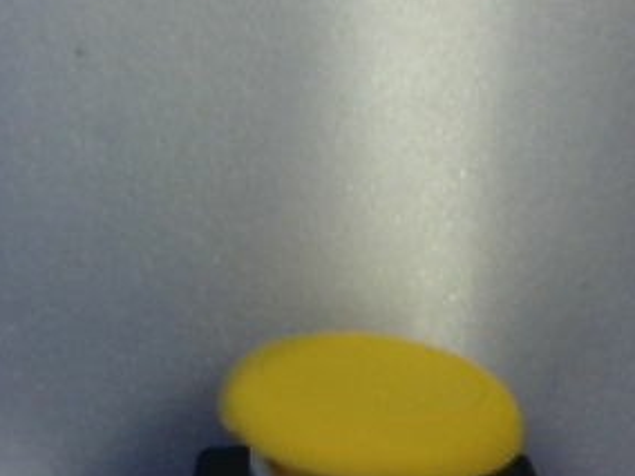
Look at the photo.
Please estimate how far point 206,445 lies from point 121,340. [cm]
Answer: 2.1 centimeters.
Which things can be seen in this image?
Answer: A rounded yellow object, some dark parts beside it and a plain grey surface are visible.
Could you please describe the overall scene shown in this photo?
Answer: A smooth, rounded yellow object appears at the bottom edge of the view, with dark parts partly visible on either side of it. Behind it is a plain grey surface crossed by a pale, bright band.
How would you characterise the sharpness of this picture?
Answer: The picture is soft and somewhat blurry, with little fine detail.
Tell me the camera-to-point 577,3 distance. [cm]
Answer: 15.1 centimeters.
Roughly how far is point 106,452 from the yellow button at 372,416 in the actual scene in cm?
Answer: 4.4 centimeters.
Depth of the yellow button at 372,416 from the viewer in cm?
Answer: 14.4 centimeters.
